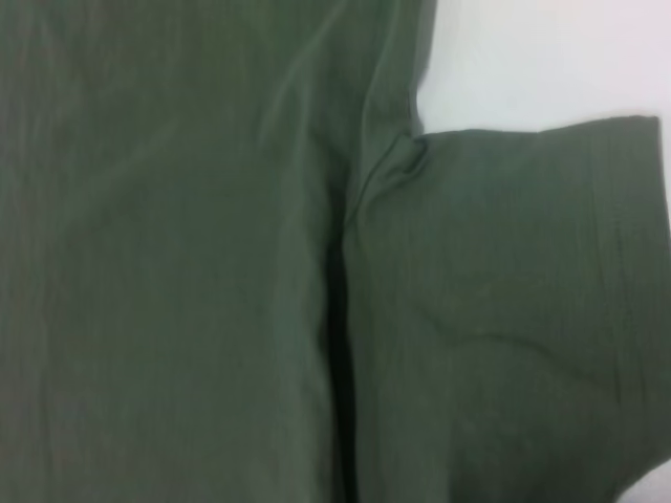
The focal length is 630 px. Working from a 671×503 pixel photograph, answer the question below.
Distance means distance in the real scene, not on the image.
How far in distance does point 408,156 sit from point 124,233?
0.151m

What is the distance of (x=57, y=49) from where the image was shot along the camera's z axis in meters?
0.363

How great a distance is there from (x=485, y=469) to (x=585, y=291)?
0.066m

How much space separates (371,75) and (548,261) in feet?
0.327

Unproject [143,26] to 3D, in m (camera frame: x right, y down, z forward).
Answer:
(-0.101, -0.116, 0.327)

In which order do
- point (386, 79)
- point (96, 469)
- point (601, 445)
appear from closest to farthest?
point (601, 445), point (386, 79), point (96, 469)

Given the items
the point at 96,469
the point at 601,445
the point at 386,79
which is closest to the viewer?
the point at 601,445

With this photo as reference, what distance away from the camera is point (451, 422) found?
0.215 meters

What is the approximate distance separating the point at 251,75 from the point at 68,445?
194 mm

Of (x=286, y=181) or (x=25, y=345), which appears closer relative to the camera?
(x=286, y=181)

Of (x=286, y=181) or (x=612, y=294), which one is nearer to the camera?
(x=612, y=294)

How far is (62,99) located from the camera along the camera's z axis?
0.353 metres

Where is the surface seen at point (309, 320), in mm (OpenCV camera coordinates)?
(-12, 26, 246)

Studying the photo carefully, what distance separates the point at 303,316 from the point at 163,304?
0.078m

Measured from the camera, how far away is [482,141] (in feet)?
0.744

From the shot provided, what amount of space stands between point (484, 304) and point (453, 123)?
0.068 metres

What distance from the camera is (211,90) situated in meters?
0.295

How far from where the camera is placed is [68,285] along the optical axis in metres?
0.324

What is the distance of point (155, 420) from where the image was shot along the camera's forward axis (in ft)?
0.917

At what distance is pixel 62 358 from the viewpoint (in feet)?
1.042

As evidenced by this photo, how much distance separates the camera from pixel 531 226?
8.41 inches

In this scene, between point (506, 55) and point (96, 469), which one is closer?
point (506, 55)

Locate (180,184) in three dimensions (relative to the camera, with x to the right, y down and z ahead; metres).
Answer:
(-0.074, -0.032, 0.294)
